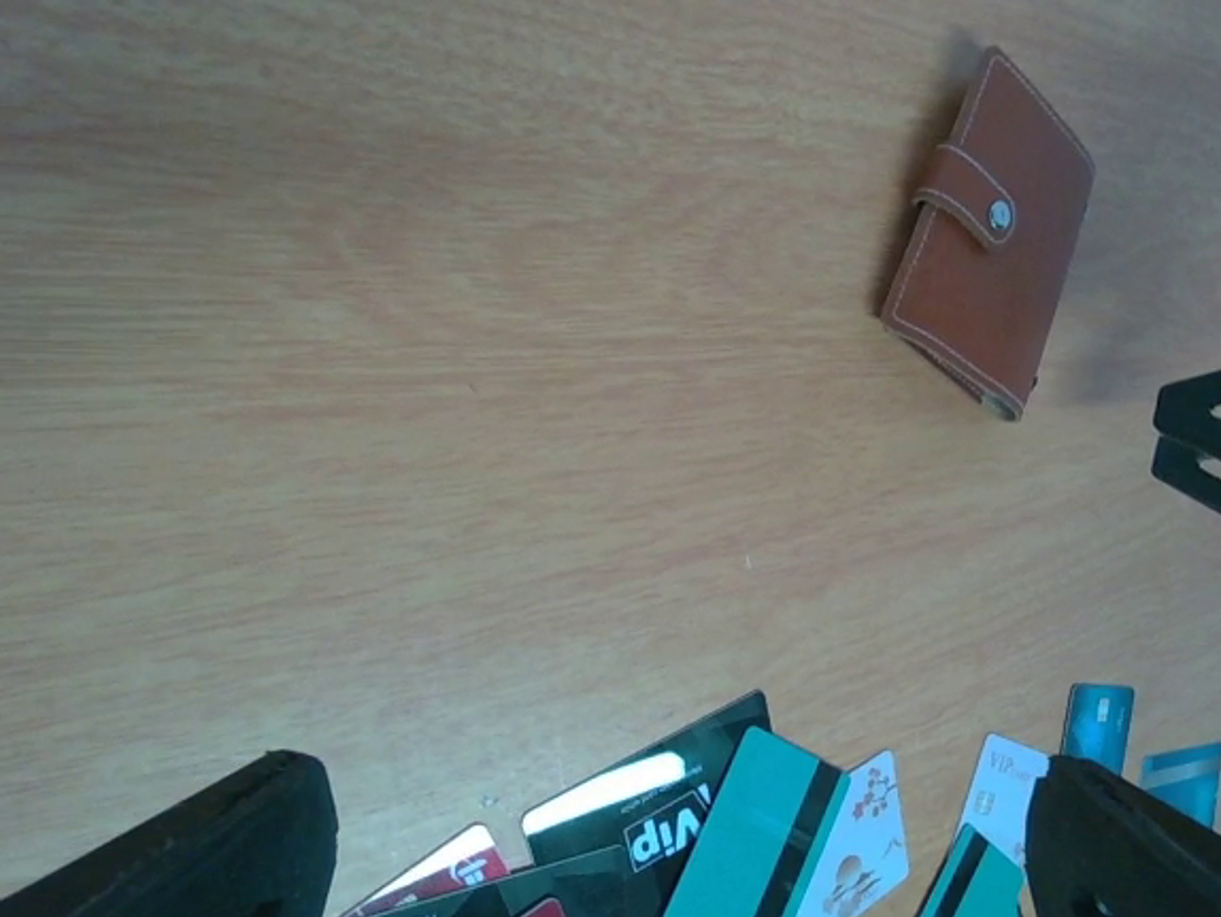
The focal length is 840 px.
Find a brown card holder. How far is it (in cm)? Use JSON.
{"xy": [1005, 192], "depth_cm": 27.9}
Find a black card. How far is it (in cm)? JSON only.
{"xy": [645, 807], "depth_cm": 24.2}
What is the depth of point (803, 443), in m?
0.26
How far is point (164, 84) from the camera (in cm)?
16.4
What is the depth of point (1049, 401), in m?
0.34
